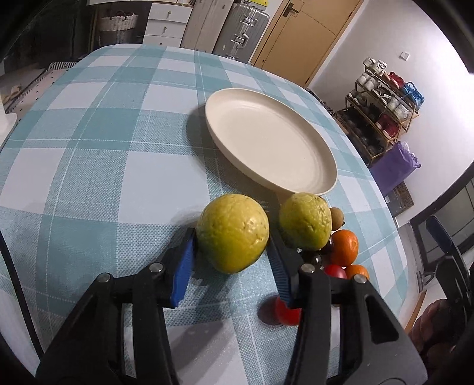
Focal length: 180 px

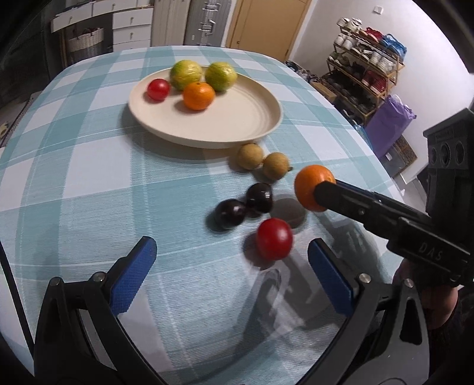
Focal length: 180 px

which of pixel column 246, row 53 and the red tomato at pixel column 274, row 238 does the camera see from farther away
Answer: pixel column 246, row 53
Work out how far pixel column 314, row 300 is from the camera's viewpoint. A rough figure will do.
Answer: 120 mm
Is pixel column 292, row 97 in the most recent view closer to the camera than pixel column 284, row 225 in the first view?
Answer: nope
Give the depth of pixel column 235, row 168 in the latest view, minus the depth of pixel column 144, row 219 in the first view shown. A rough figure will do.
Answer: 55 mm
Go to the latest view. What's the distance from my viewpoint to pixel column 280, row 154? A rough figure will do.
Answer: 169 mm
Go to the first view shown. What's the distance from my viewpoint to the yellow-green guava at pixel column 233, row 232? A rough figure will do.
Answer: 101 mm
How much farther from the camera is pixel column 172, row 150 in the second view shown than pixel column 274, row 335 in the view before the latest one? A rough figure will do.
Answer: 72 mm
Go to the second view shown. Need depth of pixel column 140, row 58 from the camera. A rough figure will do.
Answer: 315 mm
